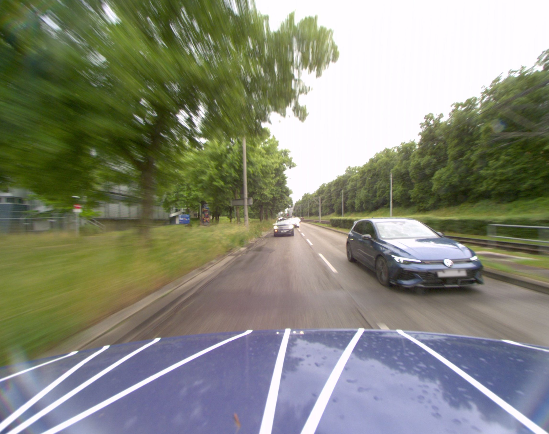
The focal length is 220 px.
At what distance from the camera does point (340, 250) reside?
27.5 feet

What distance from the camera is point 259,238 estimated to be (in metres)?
16.0

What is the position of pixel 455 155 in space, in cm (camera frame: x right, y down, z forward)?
(2833, -959, 3231)

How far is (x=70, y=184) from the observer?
614cm

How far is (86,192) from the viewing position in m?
7.82

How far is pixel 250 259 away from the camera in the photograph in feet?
28.6

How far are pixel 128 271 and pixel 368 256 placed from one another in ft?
16.9

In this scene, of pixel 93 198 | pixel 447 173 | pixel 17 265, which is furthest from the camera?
pixel 447 173

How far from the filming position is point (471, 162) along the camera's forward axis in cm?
3072

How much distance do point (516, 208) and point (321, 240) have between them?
27.2m

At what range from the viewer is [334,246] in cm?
1095

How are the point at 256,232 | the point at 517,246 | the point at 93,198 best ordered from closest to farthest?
1. the point at 93,198
2. the point at 517,246
3. the point at 256,232

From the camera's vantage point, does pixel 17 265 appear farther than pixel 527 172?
No

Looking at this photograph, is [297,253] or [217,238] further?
[297,253]

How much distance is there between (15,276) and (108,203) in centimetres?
460

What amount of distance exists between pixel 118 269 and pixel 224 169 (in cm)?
1350

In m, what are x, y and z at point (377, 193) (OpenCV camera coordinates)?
(28.86, -6.44, 58.91)

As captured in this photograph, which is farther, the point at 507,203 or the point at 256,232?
the point at 507,203

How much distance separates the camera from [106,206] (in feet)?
26.9

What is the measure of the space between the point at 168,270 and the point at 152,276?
3.12ft

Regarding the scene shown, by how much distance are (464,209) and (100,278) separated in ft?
134

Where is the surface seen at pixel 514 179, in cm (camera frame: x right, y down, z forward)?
(2887, -444, 2434)

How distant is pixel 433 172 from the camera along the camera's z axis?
38392 mm
